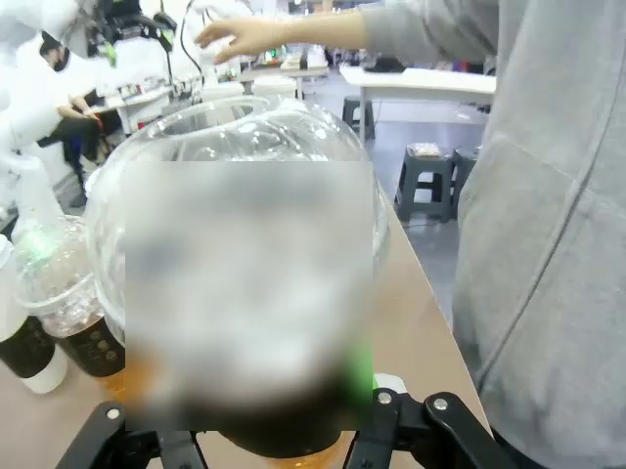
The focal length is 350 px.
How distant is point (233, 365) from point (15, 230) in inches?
38.39

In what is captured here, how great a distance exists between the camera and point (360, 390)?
9.8 cm

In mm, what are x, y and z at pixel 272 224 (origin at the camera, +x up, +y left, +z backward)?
(5, 10, -86)

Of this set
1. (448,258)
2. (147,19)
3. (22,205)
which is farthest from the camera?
(448,258)

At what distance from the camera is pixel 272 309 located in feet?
0.281

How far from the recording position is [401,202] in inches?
83.48

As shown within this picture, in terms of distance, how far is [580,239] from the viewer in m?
0.203

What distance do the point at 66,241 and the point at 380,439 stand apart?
230mm

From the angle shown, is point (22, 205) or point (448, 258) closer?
point (22, 205)

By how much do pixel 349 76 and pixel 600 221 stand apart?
1.815 metres

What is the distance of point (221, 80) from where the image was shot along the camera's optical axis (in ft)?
7.351

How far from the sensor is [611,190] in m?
0.173

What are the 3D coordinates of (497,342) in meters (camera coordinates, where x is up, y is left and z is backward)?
(-0.094, -0.175, -0.296)

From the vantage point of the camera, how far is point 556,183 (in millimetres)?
221

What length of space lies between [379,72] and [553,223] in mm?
1887

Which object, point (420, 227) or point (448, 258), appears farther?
point (420, 227)

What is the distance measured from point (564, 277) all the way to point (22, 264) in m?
0.403

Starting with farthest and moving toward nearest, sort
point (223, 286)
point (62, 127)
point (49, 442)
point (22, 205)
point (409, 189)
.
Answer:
point (62, 127)
point (409, 189)
point (22, 205)
point (49, 442)
point (223, 286)

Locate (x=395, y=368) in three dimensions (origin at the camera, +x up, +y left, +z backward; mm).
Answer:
(-117, -77, -309)

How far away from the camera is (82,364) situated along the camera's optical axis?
0.768ft

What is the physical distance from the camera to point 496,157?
29.2cm
